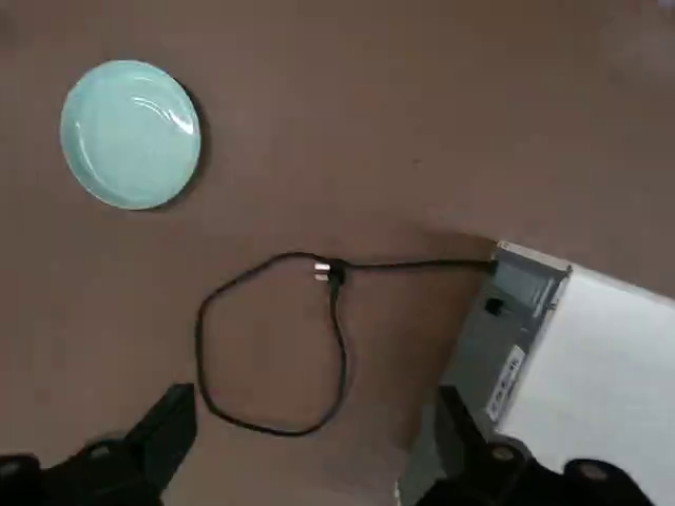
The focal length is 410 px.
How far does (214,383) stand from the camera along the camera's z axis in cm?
56.5

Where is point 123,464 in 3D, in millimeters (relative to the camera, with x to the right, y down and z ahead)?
(-48, 46, 91)

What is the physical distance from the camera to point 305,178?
0.519 m

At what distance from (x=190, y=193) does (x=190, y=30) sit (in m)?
0.198

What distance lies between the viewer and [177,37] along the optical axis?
49.8 cm

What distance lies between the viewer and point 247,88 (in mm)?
502

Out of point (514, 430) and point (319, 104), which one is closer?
point (514, 430)

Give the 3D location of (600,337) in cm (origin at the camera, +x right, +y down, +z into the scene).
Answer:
(21.7, 6.6, 33.6)

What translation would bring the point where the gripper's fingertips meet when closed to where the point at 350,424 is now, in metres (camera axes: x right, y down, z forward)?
(0.024, 0.178, 0.408)

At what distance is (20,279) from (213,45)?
40.7 cm

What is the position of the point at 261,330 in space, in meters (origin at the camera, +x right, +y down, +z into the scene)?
(-0.106, 0.097, 0.552)

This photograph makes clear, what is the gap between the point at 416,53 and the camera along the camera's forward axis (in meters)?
0.488

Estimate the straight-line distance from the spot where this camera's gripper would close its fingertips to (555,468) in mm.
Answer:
309

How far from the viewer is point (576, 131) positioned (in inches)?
19.41

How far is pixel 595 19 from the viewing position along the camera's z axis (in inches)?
18.74

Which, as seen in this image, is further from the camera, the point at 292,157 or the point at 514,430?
the point at 292,157

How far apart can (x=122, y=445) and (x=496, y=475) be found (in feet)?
0.294

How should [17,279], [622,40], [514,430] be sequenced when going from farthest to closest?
[17,279] > [622,40] > [514,430]

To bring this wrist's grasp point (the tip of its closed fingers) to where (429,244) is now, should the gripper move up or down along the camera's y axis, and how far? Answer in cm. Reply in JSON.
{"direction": "up", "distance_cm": 7.0}

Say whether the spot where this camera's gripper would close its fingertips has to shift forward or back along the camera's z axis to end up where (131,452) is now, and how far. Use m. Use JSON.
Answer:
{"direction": "back", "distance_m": 0.053}

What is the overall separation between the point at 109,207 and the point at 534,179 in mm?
543

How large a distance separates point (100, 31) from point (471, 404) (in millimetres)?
617

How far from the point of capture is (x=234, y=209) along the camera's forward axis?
52.5cm

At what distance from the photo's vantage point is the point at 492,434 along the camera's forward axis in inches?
14.25

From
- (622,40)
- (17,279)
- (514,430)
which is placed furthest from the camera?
(17,279)

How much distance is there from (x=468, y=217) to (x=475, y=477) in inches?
18.18
